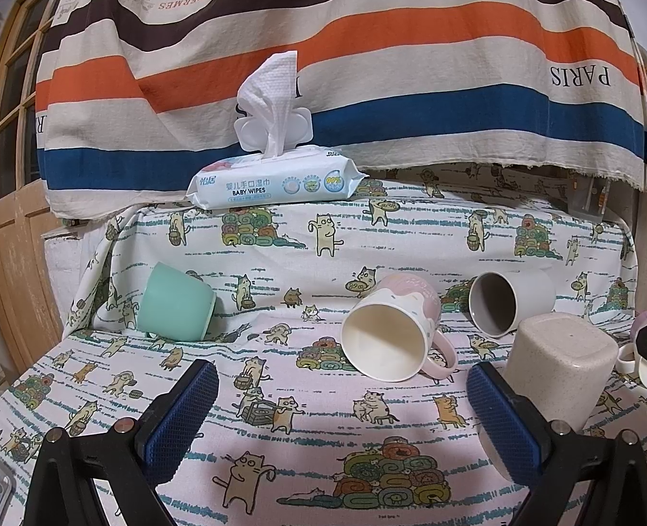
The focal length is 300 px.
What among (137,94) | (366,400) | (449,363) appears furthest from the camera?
(137,94)

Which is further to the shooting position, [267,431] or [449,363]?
[449,363]

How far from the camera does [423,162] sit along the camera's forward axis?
395 mm

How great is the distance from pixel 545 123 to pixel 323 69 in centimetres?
32.5

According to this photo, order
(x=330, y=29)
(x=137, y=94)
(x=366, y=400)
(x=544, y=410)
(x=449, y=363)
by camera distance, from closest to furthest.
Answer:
(x=544, y=410) < (x=366, y=400) < (x=449, y=363) < (x=137, y=94) < (x=330, y=29)

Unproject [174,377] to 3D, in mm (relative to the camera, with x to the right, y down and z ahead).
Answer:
(-154, 115, 259)

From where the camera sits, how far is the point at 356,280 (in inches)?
14.20

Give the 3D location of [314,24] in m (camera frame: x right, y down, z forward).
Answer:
(-0.019, -0.356, 0.333)

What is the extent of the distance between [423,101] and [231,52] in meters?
0.274

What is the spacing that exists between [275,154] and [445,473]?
37.9 centimetres

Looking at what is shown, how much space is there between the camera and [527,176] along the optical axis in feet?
1.557

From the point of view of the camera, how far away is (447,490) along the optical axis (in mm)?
136

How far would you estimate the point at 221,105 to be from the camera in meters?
0.360

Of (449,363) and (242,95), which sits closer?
(449,363)

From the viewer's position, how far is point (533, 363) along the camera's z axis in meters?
0.128

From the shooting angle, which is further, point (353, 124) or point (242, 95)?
point (353, 124)

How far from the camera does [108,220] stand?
0.337 meters

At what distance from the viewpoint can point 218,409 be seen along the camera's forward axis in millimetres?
218

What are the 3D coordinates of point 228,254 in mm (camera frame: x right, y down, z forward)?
(-125, -12, 372)

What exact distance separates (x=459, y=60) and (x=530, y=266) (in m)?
0.311

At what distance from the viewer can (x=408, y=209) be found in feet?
1.147

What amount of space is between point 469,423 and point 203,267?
358 millimetres

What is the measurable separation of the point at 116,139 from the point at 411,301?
0.424 meters
